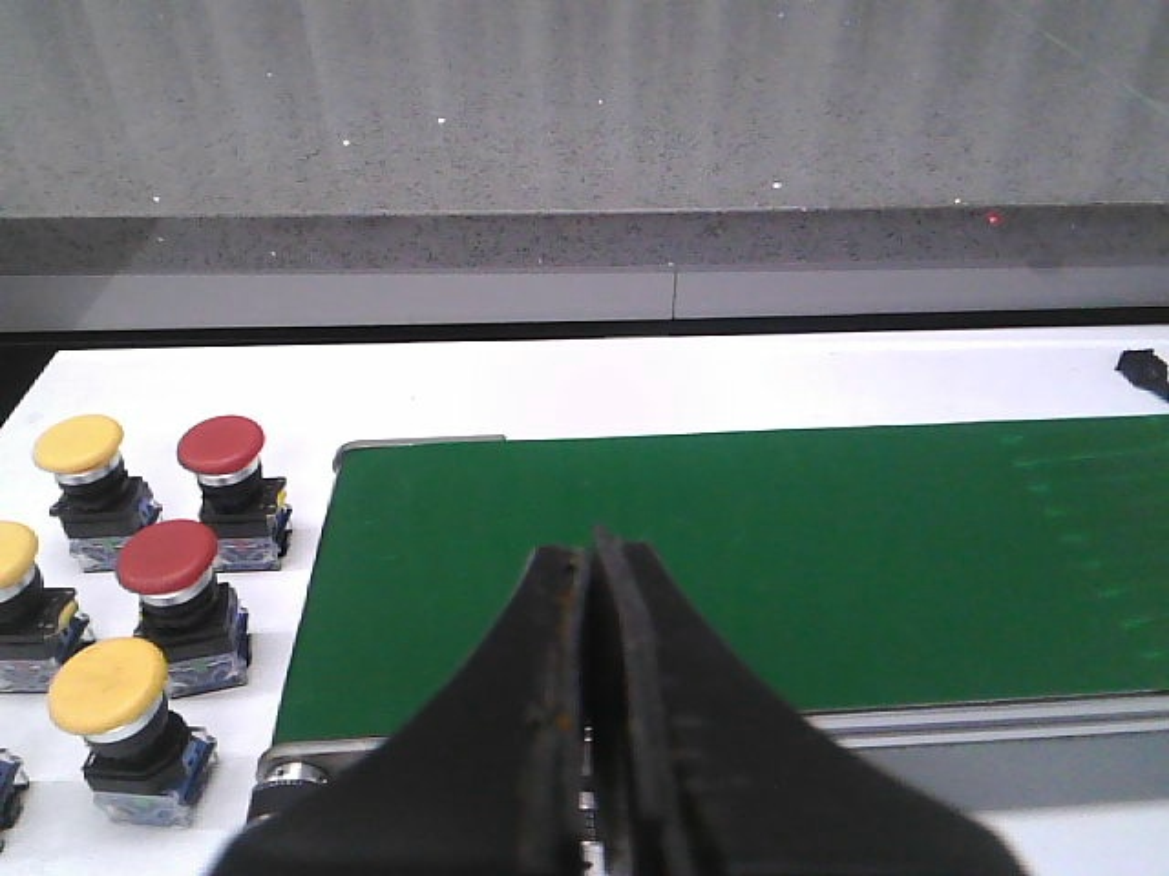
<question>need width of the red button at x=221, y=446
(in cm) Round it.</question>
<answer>4 cm.</answer>
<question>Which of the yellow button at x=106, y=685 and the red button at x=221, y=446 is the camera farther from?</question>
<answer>The red button.</answer>
